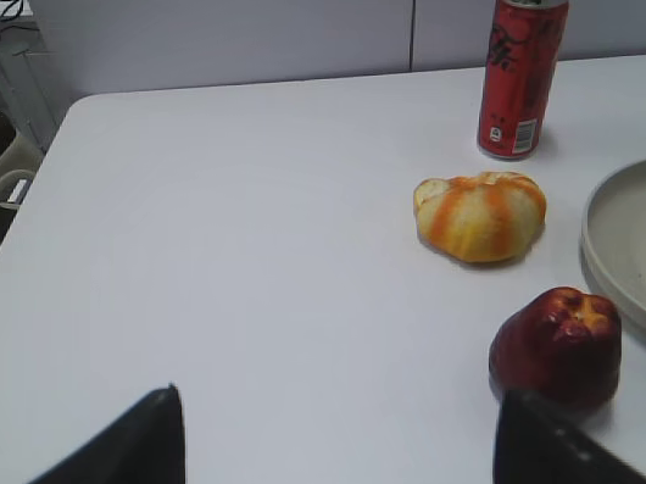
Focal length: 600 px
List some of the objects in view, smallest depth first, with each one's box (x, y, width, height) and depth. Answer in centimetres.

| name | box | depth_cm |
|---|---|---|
| dark red apple | [489, 288, 133, 124] | 32.6 |
| bread roll | [414, 172, 132, 90] | 43.3 |
| red soda can | [478, 0, 91, 160] | 47.4 |

